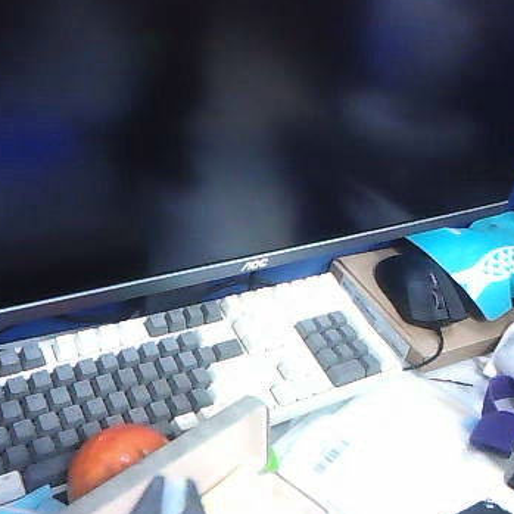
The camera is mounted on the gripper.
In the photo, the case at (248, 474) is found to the right of the gripper.
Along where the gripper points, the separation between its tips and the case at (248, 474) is 26.1 centimeters.
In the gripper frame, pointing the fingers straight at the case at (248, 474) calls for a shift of 1.4 centimeters to the right and 30.8 centimeters down.
